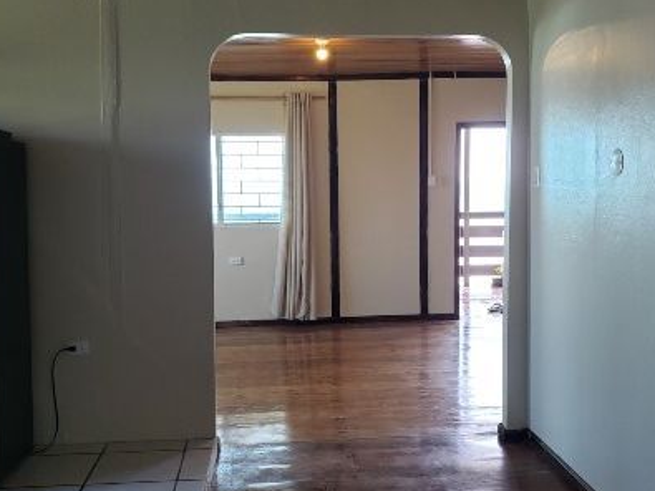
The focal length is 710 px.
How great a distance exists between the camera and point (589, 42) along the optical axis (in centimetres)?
291

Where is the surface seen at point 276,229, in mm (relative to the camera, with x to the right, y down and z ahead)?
(-512, -159, 7084)

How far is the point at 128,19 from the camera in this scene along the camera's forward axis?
353 centimetres

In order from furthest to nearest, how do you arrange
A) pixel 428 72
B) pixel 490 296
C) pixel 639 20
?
pixel 490 296, pixel 428 72, pixel 639 20

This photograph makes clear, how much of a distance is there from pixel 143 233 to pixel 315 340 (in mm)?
2974

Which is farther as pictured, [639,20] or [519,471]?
[519,471]

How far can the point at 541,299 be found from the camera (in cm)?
357

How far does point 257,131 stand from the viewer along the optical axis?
695cm

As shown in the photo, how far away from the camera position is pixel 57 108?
139 inches

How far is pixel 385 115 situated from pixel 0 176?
4427 millimetres

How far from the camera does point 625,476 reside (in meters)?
2.73

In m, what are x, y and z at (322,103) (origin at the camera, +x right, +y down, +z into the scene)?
(-0.05, -1.40, 6.95)

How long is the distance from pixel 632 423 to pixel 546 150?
4.52 ft

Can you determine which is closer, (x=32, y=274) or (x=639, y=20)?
(x=639, y=20)

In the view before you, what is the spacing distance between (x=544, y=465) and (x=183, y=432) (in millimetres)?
1837

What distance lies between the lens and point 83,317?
3.62 meters

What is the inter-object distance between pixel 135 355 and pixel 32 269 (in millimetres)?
668

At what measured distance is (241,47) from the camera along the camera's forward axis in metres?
5.52

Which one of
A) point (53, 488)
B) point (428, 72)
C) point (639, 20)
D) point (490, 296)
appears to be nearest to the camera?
point (639, 20)

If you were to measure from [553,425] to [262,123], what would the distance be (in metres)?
4.40

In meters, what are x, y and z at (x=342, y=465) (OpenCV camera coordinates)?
(0.08, 1.09, 3.52)

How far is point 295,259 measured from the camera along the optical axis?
6.93m

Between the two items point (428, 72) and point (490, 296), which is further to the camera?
point (490, 296)
